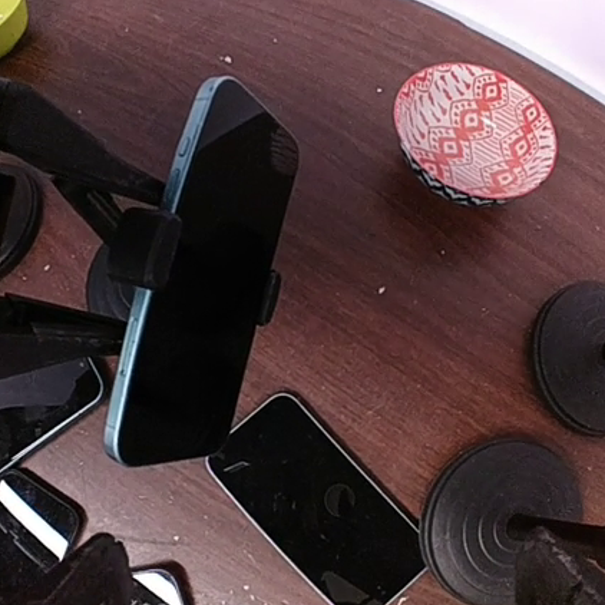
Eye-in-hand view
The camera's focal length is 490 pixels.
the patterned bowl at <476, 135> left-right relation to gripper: Right
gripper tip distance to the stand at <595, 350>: 27.9 centimeters
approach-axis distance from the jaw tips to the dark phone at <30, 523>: 12.6 centimeters
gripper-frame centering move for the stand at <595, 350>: Right 19.1 centimeters and down 6.0 centimeters
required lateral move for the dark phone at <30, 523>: Left
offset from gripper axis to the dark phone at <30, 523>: Left 19.7 centimeters and down 16.1 centimeters
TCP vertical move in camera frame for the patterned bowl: Up
